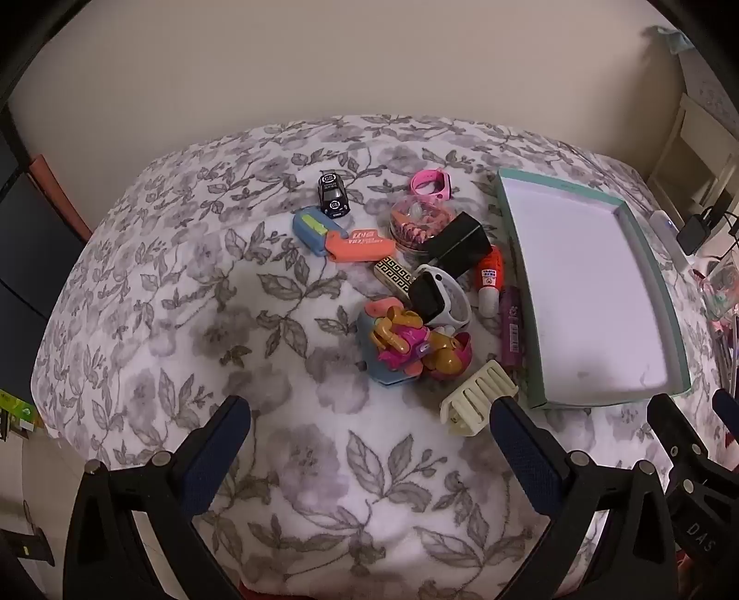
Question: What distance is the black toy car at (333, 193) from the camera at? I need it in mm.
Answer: Its depth is about 312 mm.

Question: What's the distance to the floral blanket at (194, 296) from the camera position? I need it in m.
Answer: Around 0.288 m.

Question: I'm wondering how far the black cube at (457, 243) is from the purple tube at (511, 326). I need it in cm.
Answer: Straight line: 8.7 cm.

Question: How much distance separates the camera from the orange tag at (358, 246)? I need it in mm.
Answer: It's roughly 270 mm from the lens.

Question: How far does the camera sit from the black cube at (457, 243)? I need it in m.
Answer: Depth: 0.233 m.

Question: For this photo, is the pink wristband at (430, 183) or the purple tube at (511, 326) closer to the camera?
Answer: Pretty sure it's the purple tube.

